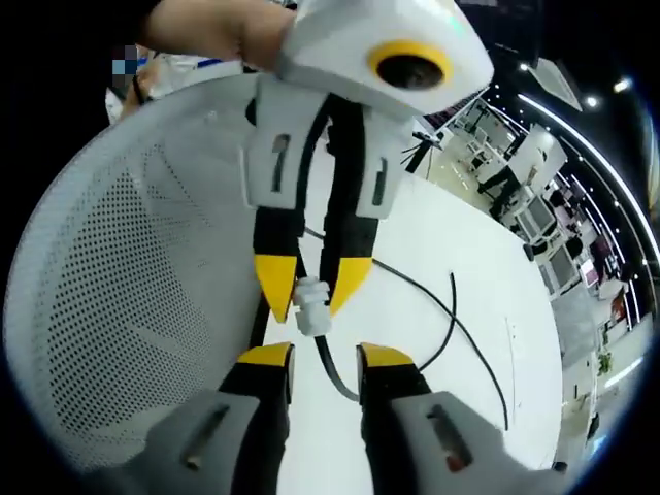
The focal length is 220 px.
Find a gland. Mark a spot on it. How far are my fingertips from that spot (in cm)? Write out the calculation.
Where the fingertips would meet: at (336, 349), depth ≈ 12.5 cm
Gland: at (312, 304), depth ≈ 10.6 cm
Ahead = object depth - fingertip depth = 10.6 - 12.5 = -1.9 cm
Right of the fingertips ≈ -1.2 cm
Down from the fingertips ≈ -3.5 cm
Straight-line distance = √(ahead² + right² + down²) = √((-1.9)² + (-1.2)² + (-3.5)²) = 4.2 cm
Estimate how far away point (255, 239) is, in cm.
9.4
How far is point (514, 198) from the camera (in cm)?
250.5
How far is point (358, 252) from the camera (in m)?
0.116
